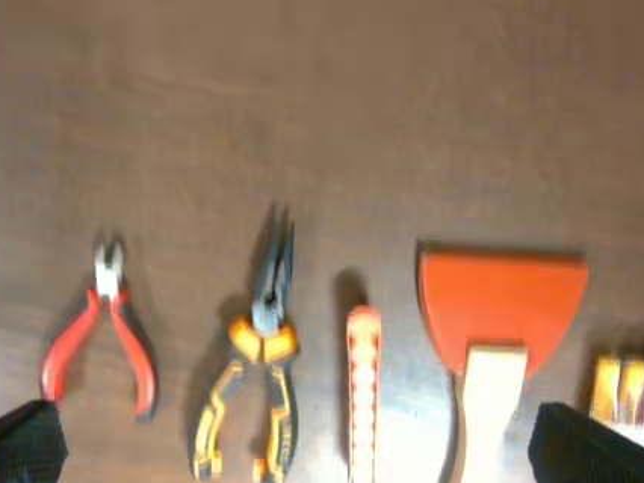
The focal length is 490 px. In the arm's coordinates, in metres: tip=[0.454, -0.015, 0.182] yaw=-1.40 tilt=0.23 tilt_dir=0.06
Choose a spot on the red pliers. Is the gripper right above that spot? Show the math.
Red pliers: at (109, 292)
Going straight down, the gripper lands at: (285, 243)
Offset right in the image: about -0.099 m
Offset up in the image: about -0.029 m
Image right, in the arm's axes = (cos(yaw), sin(yaw)) = (cos(-1.40), sin(-1.40)) = (0.170, -0.985)
Image up, in the arm's axes = (-sin(yaw), cos(yaw)) = (0.985, 0.170)
Move = offset right * image right + offset up * image up = -0.099 * (0.170, -0.985) + (-0.029) * (0.985, 0.170) = (-0.045, 0.093) m
New position = tip + move = (0.454, -0.015) + (-0.045, 0.093) = (0.409, 0.078) m
Length of the move = sqrt((-0.045)^2 + 0.093^2) = 0.103 m
Lined up (within 0.02 m)? 0.103 >= 0.02, so no
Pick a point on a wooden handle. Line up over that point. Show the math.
Wooden handle: at (489, 396)
Going straight down, the gripper lands at: (285, 243)
Offset right in the image: about 0.119 m
Offset up in the image: about -0.088 m
Image right, in the arm's axes = (cos(yaw), sin(yaw)) = (cos(-1.40), sin(-1.40)) = (0.170, -0.985)
Image up, in the arm's axes = (-sin(yaw), cos(yaw)) = (0.985, 0.170)
Move = offset right * image right + offset up * image up = 0.119 * (0.170, -0.985) + (-0.088) * (0.985, 0.170) = (-0.066, -0.132) m
New position = tip + move = (0.454, -0.015) + (-0.066, -0.132) = (0.388, -0.147) m
Length of the move = sqrt((-0.066)^2 + (-0.132)^2) = 0.148 m
Lined up before the move (within 0.02 m)? 0.148 >= 0.02, so no
